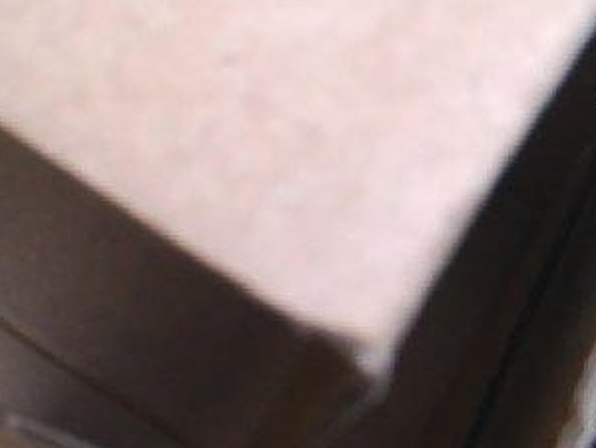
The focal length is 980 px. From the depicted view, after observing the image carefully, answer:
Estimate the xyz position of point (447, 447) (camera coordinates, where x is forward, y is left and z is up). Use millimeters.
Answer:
(245, -35, -53)

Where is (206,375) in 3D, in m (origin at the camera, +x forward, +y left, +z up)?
(0.250, 0.023, -0.038)

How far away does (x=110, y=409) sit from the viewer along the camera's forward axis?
24.7 cm

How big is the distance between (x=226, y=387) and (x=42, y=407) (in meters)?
0.047

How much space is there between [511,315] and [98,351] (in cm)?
10.4

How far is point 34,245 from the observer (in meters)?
0.261

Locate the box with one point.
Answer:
(142,54)

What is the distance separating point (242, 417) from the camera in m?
0.246

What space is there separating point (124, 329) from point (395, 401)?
70 mm

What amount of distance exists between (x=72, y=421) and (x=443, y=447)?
9.0cm

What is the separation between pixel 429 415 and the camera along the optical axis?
0.248m

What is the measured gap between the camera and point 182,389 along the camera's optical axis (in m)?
0.249

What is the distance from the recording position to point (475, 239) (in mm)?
259

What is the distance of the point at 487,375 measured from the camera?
0.829 feet

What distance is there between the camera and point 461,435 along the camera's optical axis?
0.806ft
